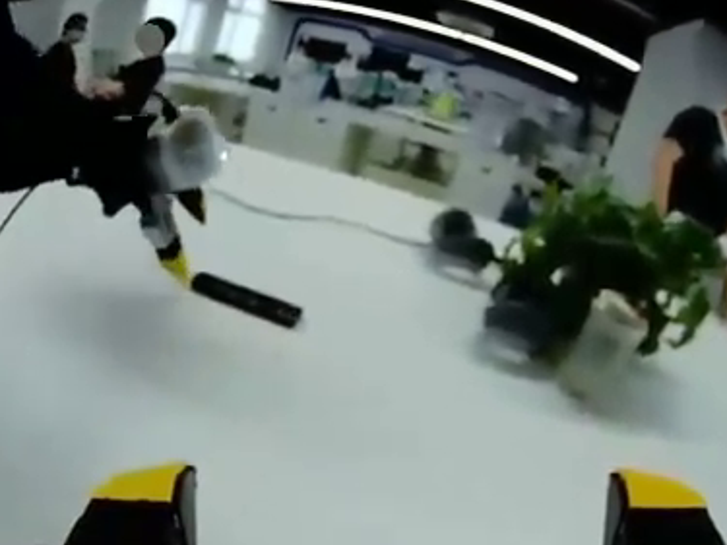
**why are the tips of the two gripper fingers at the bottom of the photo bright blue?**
they aren't blue, the gripper fingers at the bottom are yellow and black.

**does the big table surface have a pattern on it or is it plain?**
it's plain white with no obvious pattern.

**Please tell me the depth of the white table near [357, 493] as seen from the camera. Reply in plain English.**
From the lens, the white table near [357, 493] is about 297 mm away.

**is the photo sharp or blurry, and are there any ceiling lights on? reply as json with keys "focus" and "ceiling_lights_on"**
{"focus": "blurry", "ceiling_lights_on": true}

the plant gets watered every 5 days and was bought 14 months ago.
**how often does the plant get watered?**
it gets watered every 5 days.

